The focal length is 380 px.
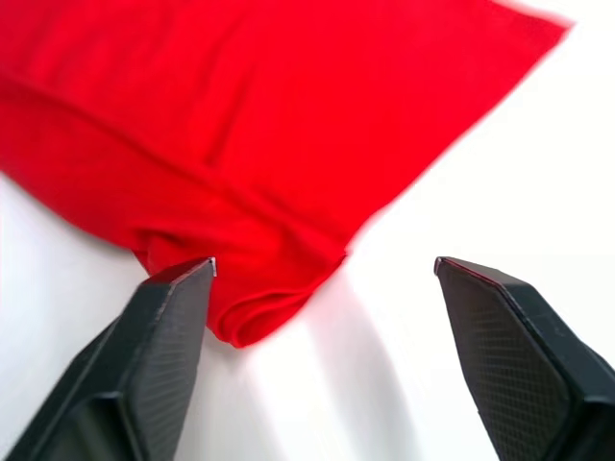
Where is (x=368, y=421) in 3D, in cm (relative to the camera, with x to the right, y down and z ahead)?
(2.0, 6.3, 12.1)

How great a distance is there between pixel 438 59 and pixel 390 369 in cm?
18.2

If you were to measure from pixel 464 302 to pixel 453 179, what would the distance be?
10.5 centimetres

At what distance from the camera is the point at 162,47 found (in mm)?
212

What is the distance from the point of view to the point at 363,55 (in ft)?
0.705

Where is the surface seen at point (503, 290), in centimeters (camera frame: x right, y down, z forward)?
(3.7, 1.2, 7.1)

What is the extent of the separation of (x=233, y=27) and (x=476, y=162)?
16.0cm

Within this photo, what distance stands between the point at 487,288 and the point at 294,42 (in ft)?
0.631

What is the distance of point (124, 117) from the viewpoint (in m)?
0.185

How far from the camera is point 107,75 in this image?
0.654 ft

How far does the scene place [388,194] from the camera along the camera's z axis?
0.170 metres

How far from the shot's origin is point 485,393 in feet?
0.251

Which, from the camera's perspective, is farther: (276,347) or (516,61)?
(516,61)

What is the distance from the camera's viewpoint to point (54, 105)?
0.190 m

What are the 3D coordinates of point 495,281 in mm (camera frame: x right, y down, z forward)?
(38, 11, 75)

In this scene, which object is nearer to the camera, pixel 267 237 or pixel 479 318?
pixel 479 318

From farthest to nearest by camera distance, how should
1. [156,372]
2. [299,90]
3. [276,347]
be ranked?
[299,90]
[276,347]
[156,372]

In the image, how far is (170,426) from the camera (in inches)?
2.73

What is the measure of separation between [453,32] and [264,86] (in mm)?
128

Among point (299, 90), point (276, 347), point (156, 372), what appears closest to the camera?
point (156, 372)

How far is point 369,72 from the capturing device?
209mm

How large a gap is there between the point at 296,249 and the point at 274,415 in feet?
0.200

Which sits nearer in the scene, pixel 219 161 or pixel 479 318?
pixel 479 318
